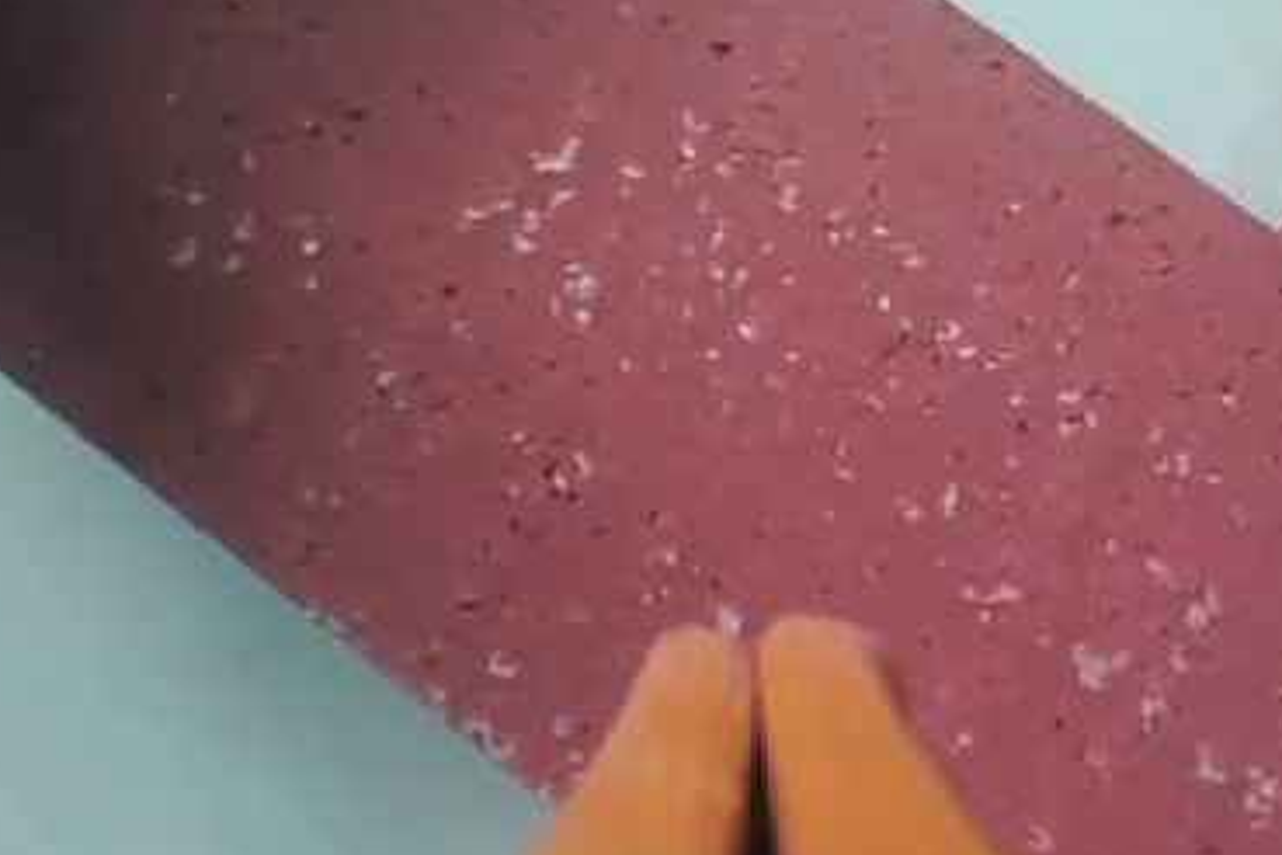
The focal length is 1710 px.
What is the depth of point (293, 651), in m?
0.275
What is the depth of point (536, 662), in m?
0.222
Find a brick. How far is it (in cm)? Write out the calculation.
Pixel: (456, 178)
Opposite edges: (501, 756), (1008, 46)
Apparent span = √((1008 − 501)² + (756 − 46)²) = 872 px
Actual span ≈ 11.4 cm
Depth = focal length × actual span ÷ apparent span = 1710 × 11.4 ÷ 872 = 22.4 cm
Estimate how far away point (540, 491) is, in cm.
22.5
